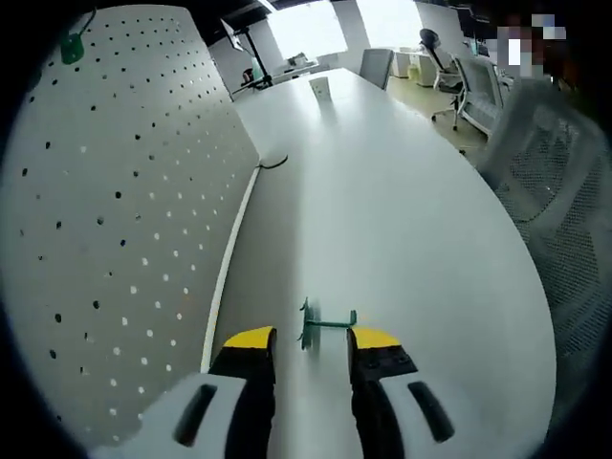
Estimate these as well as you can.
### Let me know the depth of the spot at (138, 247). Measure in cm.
Somewhere near 11.5 cm.

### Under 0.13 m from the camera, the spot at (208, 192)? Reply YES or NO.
NO

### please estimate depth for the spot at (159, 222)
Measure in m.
Looks like 0.140 m.

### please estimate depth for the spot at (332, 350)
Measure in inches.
I'd say 5.5 in.

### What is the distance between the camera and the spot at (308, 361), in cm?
I'd estimate 13.9 cm.

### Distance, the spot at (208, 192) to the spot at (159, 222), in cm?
Straight line: 8.6 cm.

